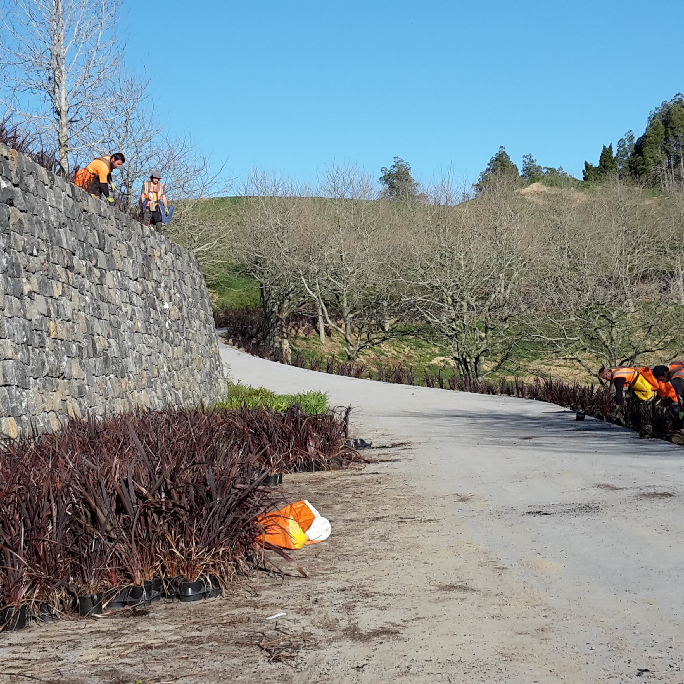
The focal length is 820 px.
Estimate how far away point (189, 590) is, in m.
4.781
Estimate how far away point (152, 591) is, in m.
4.762
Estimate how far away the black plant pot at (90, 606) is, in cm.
456.6
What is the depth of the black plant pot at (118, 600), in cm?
465.2
